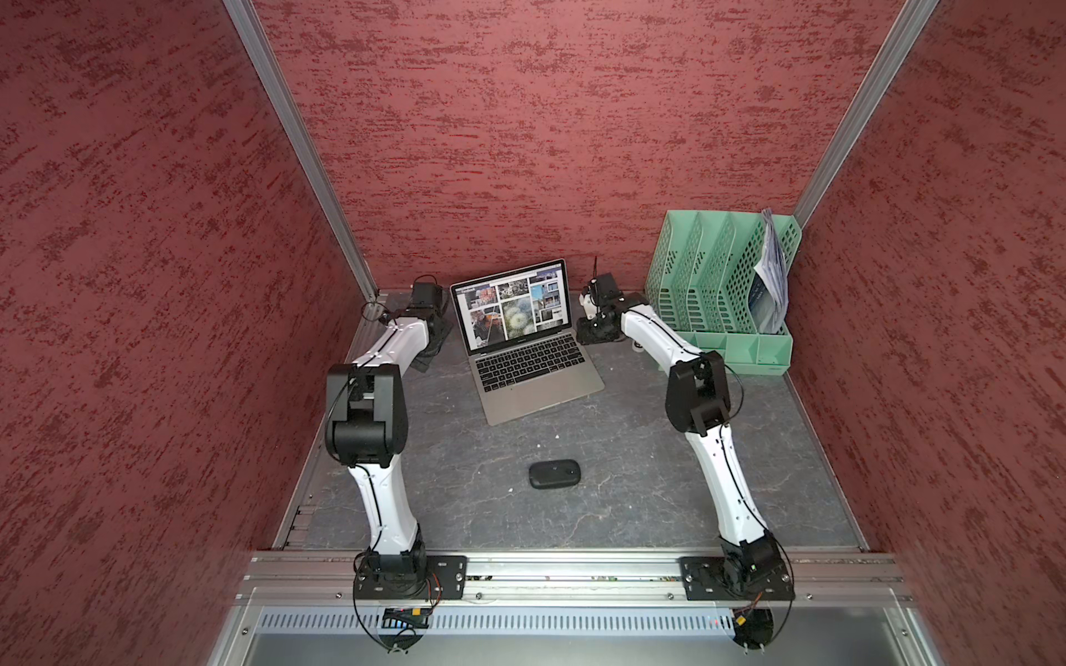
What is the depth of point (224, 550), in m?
0.701
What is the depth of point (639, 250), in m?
1.155
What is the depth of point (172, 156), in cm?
60.0
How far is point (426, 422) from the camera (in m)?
0.961
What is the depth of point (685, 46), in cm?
76.5
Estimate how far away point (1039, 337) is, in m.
0.551
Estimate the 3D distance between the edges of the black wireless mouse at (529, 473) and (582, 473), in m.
0.113
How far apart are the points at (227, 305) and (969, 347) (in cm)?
123.7
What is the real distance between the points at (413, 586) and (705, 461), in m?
0.546
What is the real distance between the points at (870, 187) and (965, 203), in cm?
21.2
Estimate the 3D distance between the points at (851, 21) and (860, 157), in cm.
25.9
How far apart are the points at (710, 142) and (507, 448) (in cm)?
83.7
